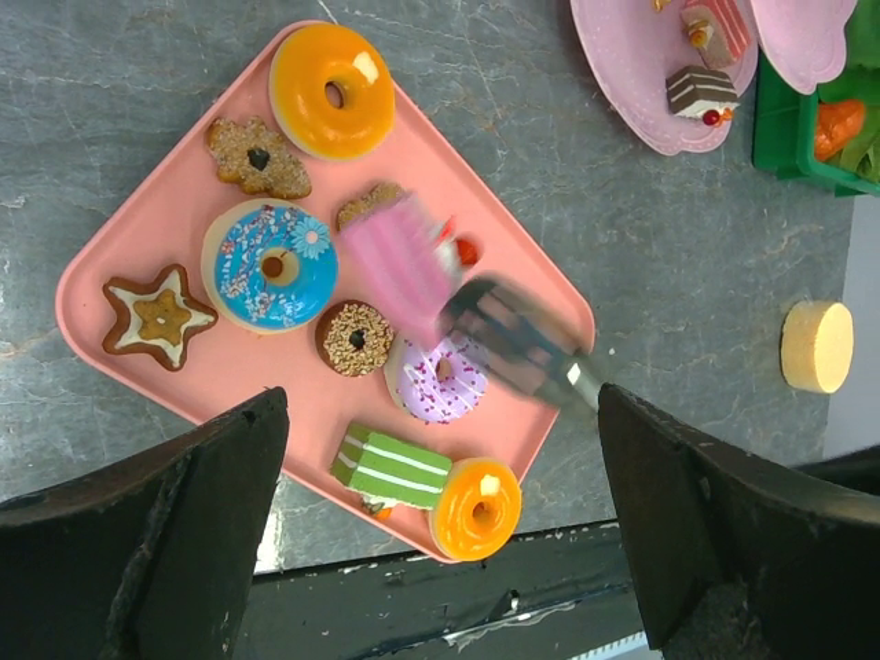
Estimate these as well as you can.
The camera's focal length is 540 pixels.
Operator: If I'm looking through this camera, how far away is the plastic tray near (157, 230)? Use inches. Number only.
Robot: 10.4
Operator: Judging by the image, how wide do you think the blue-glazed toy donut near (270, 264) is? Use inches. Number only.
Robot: 2.6
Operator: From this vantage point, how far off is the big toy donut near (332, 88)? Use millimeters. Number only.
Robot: 288
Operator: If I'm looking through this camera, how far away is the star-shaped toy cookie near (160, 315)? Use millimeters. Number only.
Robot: 253
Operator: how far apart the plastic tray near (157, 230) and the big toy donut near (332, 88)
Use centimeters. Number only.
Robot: 11.7
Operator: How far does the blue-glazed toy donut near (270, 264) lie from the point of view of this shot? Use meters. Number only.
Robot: 0.285
